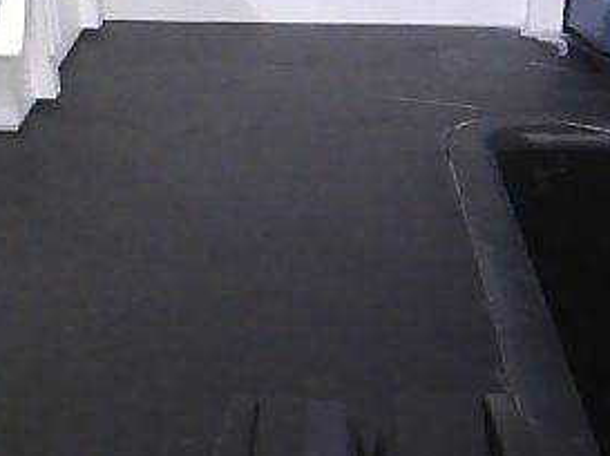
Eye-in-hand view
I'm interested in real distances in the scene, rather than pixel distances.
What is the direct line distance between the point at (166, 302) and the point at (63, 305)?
1.7 inches
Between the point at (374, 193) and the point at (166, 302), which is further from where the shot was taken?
the point at (374, 193)
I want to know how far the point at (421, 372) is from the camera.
16.8 inches
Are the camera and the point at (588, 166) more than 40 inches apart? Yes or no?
no
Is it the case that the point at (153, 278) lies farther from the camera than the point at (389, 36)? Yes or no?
no
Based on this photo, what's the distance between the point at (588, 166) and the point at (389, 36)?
8.8 inches
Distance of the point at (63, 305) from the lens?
18.4 inches
